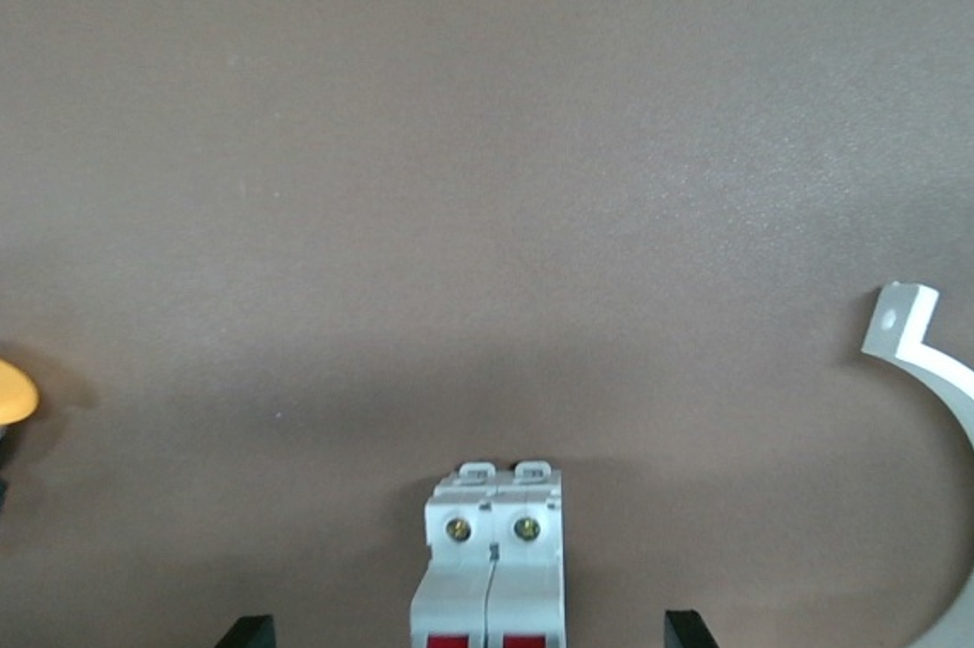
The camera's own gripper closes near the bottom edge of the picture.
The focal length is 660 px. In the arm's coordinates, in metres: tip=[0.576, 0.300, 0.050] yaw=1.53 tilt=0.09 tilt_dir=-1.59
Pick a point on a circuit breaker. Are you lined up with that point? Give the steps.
Circuit breaker: pixel (492, 623)
Spot straight below the gripper: (470, 624)
Error right in the picture ~ 0.007 m
Error up in the picture ~ 0.006 m
Picture right, in the arm's axes = (cos(yaw), sin(yaw)) = (cos(1.53), sin(1.53)) = (0.041, 0.999)
Picture up, in the arm's axes = (-sin(yaw), cos(yaw)) = (-0.999, 0.041)
Move = error right * picture right + error up * picture up = 0.007 * (0.041, 0.999) + 0.006 * (-0.999, 0.041) = (-0.006, 0.007) m
New position = tip + move = (0.576, 0.300) + (-0.006, 0.007) = (0.570, 0.307) m
Length of the move = sqrt((-0.006)**2 + 0.007**2) = 0.009 m
Lined up (within 0.02 m)? 0.009 < 0.02, so yes
